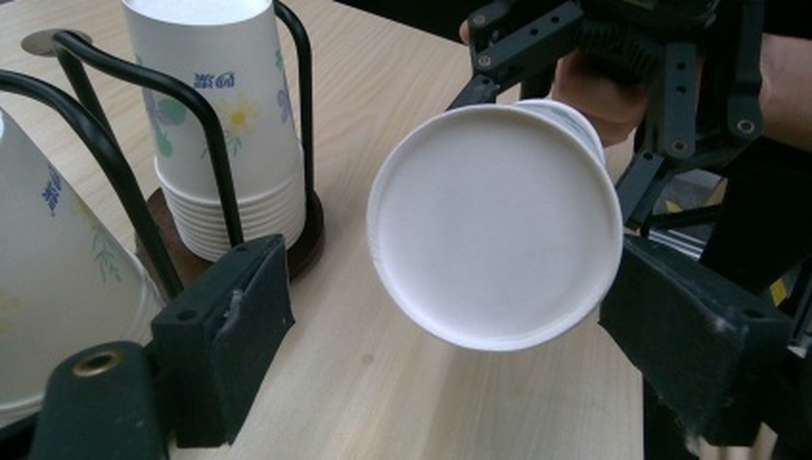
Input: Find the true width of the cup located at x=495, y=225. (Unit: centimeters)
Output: About 5 cm.
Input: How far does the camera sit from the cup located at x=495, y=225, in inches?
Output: About 3 in.
